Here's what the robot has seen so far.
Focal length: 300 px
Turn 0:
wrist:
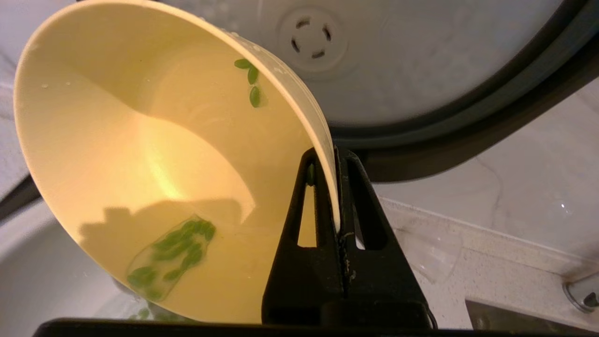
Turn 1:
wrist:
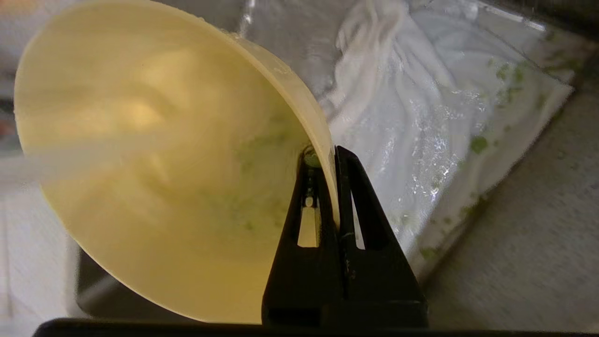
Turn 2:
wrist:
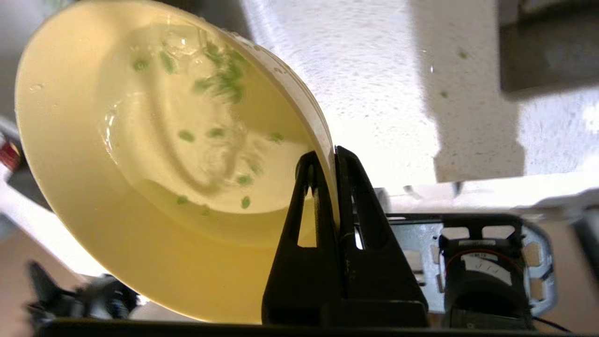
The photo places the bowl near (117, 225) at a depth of 0.183 m.
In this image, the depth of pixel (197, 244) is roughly 0.196 m.
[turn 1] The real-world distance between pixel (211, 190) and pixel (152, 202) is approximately 0.037 m.
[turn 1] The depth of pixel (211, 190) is 0.198 m.
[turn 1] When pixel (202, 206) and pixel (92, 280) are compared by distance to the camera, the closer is pixel (202, 206).
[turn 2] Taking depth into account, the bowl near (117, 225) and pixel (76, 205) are 0.024 m apart.
